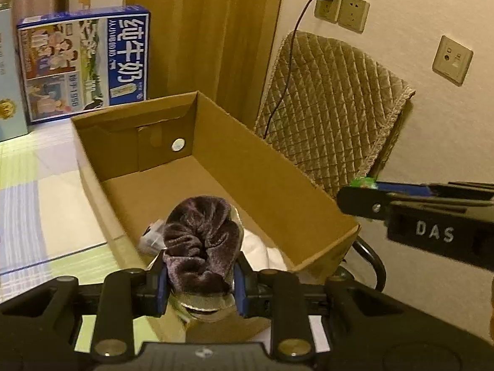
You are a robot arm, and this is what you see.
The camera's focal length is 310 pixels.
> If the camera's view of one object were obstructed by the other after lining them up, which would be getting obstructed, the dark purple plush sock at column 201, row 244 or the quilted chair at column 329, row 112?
The quilted chair
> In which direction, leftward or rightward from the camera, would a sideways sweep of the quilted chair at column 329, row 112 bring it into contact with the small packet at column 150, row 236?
Leftward
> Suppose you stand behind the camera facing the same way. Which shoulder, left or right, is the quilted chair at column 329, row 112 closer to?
Right
